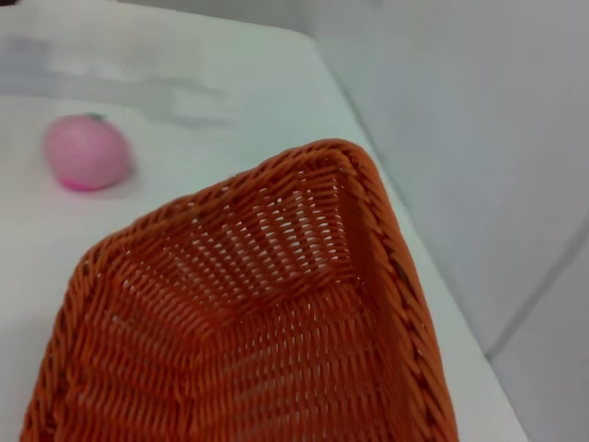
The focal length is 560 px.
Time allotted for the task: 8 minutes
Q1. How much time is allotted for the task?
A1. The time allotted for the task is 8 minutes.

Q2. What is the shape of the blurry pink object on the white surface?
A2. The pink object is roughly round.

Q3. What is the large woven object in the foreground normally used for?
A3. Holding or carrying items

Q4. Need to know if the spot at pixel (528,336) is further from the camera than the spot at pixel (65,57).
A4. No

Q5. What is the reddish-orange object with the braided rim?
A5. A wicker-style basket

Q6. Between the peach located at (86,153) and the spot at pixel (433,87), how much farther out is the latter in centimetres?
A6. 8cm

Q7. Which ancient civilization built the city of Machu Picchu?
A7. The Inca civilization

